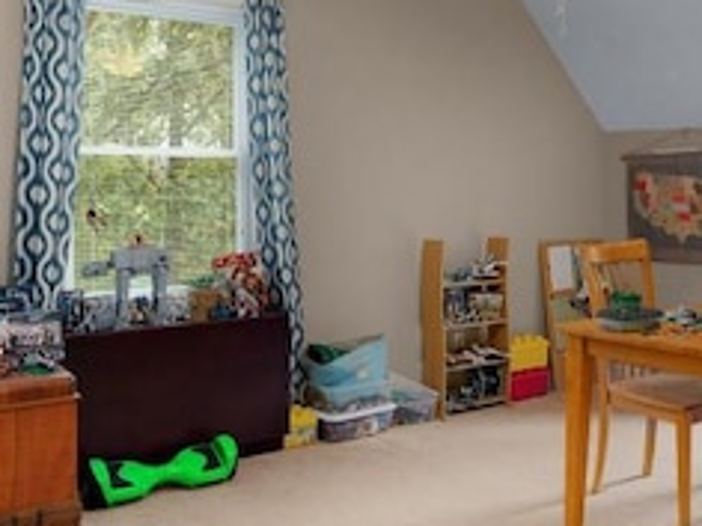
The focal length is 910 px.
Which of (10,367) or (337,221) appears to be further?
(337,221)

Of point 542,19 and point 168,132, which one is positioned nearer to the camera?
point 168,132

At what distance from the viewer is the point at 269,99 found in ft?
14.3

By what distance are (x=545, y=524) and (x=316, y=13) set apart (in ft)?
8.89

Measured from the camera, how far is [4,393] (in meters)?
3.26

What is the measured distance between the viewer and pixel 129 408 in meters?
3.90

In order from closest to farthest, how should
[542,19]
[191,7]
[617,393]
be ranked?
[617,393] → [191,7] → [542,19]

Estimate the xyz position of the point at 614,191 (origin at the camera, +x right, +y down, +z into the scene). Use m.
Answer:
(1.71, -0.47, 5.76)

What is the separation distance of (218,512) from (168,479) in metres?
0.37

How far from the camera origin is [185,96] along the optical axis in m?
4.37

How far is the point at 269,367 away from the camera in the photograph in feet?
14.0

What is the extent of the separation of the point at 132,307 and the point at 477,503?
5.58 ft

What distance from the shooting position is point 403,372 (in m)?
4.99

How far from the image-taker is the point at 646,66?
5189 millimetres

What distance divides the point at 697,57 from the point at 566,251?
4.56 feet

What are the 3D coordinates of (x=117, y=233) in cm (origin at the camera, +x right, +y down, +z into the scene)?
(-103, -14, 421)

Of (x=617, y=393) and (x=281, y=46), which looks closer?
(x=617, y=393)

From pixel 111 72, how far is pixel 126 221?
67cm

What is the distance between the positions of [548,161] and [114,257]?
9.25ft

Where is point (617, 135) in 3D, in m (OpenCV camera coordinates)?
(1.74, -0.84, 5.76)

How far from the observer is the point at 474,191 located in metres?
5.24

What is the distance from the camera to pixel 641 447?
4258 mm

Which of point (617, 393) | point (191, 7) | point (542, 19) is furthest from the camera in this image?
point (542, 19)
